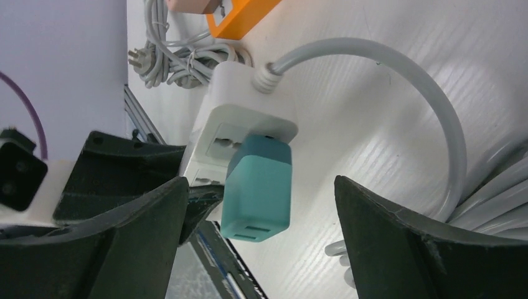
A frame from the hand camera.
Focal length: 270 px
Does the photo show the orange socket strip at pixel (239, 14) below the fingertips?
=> No
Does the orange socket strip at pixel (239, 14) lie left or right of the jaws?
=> Left
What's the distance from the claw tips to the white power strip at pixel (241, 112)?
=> About 1.6 inches
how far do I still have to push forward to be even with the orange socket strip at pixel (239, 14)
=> About 6.7 inches
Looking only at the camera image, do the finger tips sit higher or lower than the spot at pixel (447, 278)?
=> Higher
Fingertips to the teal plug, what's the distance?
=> About 0.8 inches
